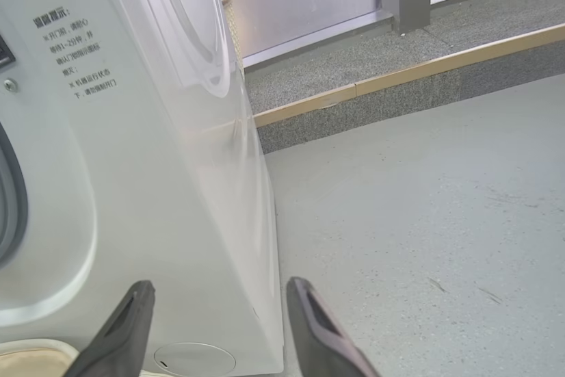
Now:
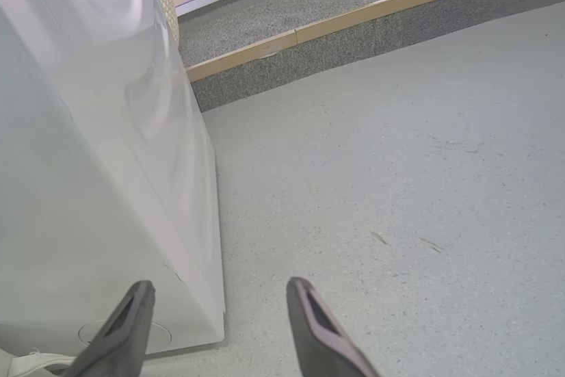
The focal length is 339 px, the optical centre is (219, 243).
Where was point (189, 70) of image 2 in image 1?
[254, 118]
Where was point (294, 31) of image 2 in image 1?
[353, 84]
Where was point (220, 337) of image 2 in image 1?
[280, 369]
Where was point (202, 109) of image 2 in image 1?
[264, 152]
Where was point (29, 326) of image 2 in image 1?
hidden
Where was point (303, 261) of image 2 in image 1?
[360, 303]
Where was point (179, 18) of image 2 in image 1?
[245, 69]
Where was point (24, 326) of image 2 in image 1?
hidden
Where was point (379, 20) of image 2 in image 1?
[436, 75]
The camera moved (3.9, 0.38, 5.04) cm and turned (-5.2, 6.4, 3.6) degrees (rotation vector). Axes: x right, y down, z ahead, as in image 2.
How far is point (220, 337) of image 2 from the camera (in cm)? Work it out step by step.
Same point in image 1: (280, 369)
Lens distortion: small
Without the rotation = (280, 369) rotated by (5.2, -6.4, -3.6) degrees = (247, 331)
Parallax in x = 247 - 220 = 27 px
Pixels from centre = 247 - 219 = 28 px
Depth = (focal length * move right - pixels from centre * move ahead) / parallax = (339 * 3.9 - 28 * 5.04) / 27 = (1322.1 - 141.12) / 27 = 1180.98 / 27 = 43.7 cm
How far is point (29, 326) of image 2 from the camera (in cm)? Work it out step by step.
Same point in image 1: hidden, so can't triangulate
Estimated depth ≈ 38.4 cm
